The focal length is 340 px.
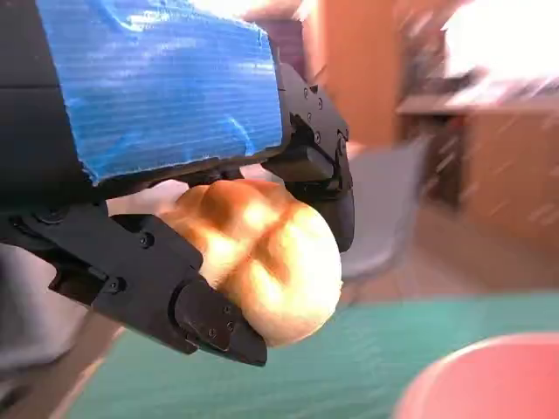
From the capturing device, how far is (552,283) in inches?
61.96

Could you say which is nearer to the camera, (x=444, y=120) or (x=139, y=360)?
(x=139, y=360)

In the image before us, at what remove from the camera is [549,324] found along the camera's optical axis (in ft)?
1.204

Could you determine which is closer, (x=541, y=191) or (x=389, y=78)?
(x=541, y=191)

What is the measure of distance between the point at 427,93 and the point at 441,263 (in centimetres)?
144.0

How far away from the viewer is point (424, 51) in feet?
8.204

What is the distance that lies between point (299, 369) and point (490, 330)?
21.2cm

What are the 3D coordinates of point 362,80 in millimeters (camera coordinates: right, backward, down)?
(578, -2360, -906)

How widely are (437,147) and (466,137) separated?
12.38 inches

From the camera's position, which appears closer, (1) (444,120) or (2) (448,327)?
(2) (448,327)

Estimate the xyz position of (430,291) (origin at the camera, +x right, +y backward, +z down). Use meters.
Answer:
(0.695, -1.562, 0.364)

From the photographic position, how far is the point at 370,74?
7.752 ft

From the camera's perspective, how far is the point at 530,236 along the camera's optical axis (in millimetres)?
1837

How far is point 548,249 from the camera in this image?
69.02 inches

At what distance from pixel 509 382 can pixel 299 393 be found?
162mm

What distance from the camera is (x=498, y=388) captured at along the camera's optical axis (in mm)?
192

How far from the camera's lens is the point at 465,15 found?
2.369 m
